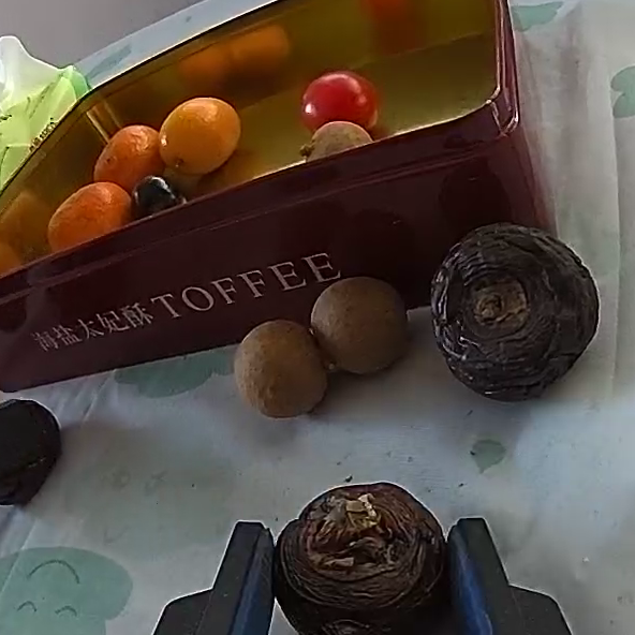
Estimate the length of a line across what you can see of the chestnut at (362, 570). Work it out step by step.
Actual size ~ 3.2 cm
Opposite edges: (292, 627), (433, 514)
Size in the image = sqrt((433 - 292)**2 + (627 - 514)**2) = 181 px
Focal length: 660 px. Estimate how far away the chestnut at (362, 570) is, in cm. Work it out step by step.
Depth = focal length * actual size / size in the image = 660 * 3.2 / 181 = 11.7 cm
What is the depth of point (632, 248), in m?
0.16
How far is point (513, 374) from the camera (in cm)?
13.5
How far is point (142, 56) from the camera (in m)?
0.55
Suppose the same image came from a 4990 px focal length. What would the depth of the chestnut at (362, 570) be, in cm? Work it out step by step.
Depth = focal length * actual size / size in the image = 4990 * 3.2 / 181 = 88.2 cm
